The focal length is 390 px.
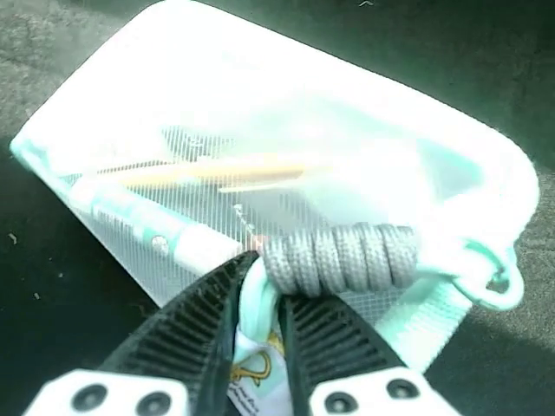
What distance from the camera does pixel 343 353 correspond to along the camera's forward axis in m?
0.087

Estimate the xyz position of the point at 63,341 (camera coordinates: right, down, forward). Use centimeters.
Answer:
(-12.1, 7.1, 21.0)

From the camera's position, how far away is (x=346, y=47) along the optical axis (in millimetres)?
240

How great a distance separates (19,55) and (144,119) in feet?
0.314

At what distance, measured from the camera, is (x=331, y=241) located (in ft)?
0.333

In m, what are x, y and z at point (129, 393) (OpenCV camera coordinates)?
(-0.029, 0.033, 0.071)

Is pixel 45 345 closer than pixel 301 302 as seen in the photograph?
No

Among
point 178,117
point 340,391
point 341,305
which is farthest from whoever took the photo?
point 178,117

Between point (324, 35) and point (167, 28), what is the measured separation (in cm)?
9.2

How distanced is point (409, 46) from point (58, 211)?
225mm

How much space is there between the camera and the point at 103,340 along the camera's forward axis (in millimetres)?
213

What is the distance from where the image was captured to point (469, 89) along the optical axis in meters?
0.236

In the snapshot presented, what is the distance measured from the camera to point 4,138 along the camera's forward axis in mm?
219

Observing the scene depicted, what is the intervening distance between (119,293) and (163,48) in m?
0.136

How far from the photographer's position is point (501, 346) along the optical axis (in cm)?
22.3

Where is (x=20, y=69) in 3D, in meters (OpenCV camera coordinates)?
(-0.152, -0.078, 0.221)

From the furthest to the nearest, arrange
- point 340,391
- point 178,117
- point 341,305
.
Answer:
point 178,117 → point 341,305 → point 340,391

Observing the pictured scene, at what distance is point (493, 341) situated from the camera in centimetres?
22.3

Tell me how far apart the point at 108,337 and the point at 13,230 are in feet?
0.256

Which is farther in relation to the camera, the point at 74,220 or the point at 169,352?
the point at 74,220

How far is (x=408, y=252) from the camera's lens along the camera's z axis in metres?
0.101

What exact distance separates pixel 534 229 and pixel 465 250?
0.496 feet

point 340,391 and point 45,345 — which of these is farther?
point 45,345
